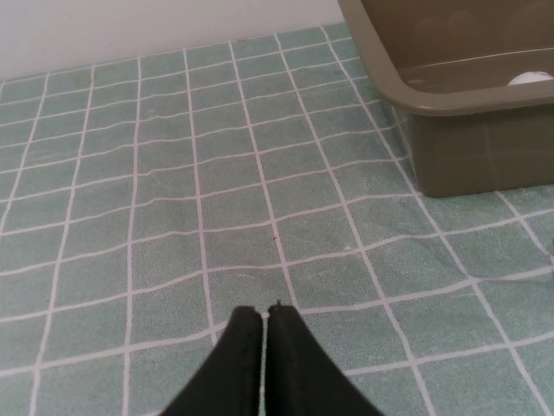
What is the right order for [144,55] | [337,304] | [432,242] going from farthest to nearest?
[144,55] > [432,242] > [337,304]

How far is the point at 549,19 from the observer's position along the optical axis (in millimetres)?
445

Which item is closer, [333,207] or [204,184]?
[333,207]

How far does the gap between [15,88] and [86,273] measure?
0.298 meters

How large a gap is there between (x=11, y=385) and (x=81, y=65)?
38.2 cm

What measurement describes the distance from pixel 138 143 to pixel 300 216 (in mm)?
167

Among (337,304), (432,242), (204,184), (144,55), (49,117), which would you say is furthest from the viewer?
(144,55)

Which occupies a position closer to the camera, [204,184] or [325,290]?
[325,290]

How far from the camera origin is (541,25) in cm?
44.7

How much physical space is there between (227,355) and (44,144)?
407 millimetres

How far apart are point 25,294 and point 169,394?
123 mm

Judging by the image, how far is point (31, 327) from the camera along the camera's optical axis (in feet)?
0.965

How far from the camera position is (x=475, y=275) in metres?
0.292

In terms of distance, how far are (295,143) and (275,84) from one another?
9.6 cm

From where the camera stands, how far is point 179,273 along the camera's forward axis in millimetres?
314

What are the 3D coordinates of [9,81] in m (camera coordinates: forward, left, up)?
(0.536, 0.279, 0.132)

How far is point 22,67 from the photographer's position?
1.784 feet

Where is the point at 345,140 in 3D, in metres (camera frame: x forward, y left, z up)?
(0.399, -0.052, 0.051)

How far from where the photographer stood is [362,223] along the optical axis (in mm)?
330

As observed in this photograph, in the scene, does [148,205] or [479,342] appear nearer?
[479,342]

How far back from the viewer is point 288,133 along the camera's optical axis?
41.6cm

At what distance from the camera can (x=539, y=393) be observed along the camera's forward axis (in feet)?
0.784

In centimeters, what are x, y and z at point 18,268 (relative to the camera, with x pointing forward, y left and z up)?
(33.1, 16.8, -3.9)
